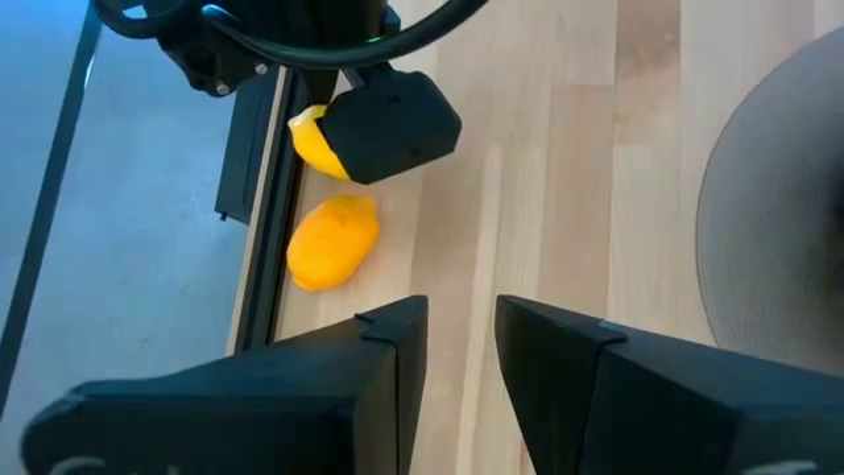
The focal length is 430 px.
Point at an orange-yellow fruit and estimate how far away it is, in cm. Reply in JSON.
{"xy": [335, 236], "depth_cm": 29.4}
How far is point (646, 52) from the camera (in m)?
0.331
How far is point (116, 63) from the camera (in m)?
1.428
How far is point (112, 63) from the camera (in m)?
1.430
